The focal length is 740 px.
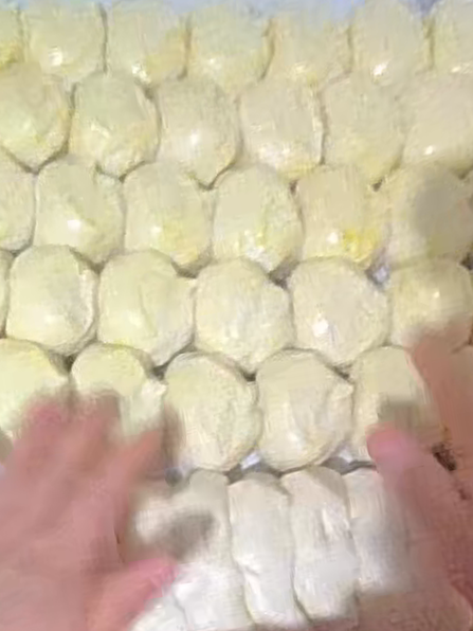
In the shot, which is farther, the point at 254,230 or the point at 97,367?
the point at 254,230

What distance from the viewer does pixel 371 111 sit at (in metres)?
0.462

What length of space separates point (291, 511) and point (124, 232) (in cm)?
17.8

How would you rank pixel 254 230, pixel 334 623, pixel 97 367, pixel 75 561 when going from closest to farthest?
pixel 75 561 < pixel 334 623 < pixel 97 367 < pixel 254 230

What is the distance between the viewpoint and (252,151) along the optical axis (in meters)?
0.438

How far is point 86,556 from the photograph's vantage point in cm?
29.4

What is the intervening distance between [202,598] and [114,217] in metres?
0.210

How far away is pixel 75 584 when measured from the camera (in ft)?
0.925

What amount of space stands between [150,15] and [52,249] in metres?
0.162

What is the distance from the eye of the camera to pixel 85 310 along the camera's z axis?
1.272ft

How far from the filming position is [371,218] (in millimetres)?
430

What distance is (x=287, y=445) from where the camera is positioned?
1.219ft

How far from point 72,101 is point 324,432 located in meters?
0.235

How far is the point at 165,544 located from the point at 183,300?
0.427 ft

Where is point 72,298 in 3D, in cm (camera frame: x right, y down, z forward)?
(-8.6, -0.8, 38.7)

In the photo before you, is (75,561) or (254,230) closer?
(75,561)

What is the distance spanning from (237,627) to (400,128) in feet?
0.964

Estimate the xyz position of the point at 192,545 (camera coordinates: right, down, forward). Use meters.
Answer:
(-0.021, 0.110, 0.342)

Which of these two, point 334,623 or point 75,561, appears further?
point 334,623

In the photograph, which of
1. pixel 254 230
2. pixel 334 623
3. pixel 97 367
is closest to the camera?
pixel 334 623

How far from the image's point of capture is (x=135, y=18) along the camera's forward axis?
46.3 cm

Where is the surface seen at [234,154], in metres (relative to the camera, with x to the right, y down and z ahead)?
(-0.003, -0.088, 0.438)

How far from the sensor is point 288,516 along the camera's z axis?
13.88 inches
